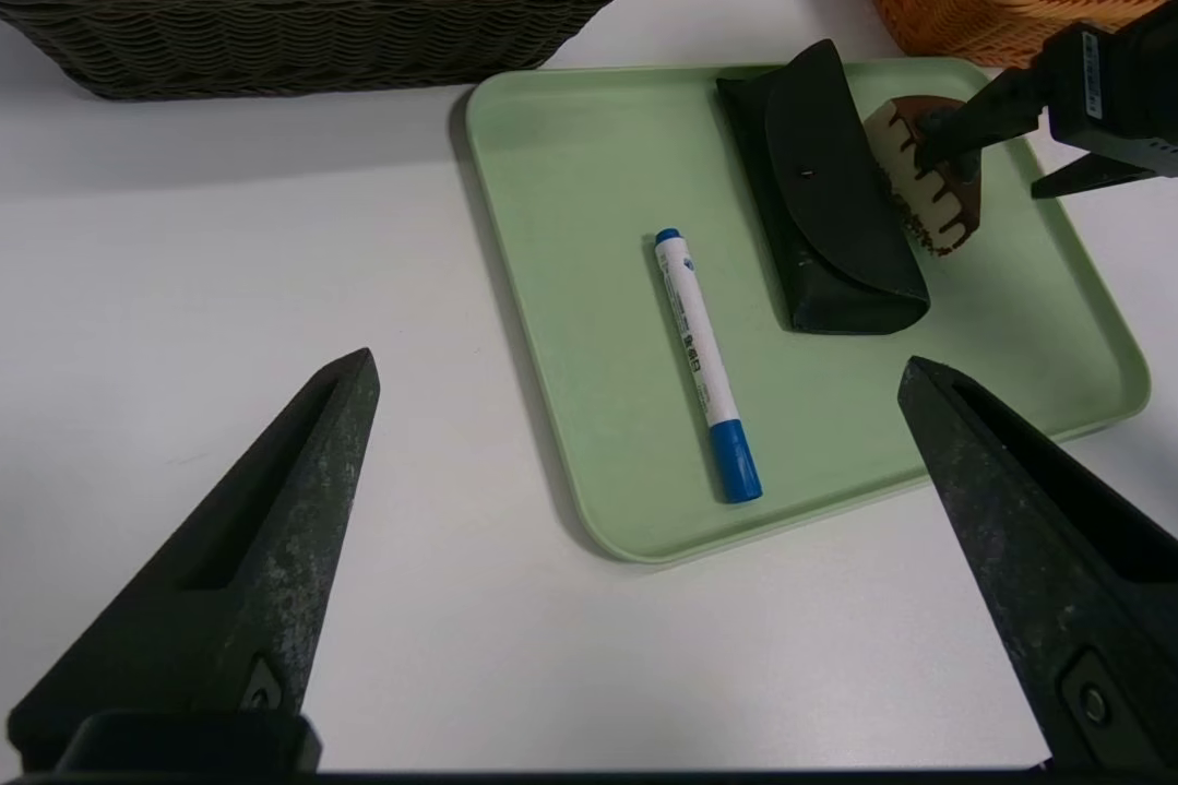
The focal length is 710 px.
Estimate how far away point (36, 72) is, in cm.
32.5
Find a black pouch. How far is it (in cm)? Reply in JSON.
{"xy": [832, 224], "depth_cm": 37.2}
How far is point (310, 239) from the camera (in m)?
0.331
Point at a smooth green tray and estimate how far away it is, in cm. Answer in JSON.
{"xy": [599, 142], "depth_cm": 39.3}
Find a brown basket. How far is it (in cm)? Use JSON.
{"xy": [149, 49], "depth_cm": 29.3}
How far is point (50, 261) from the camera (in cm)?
29.7
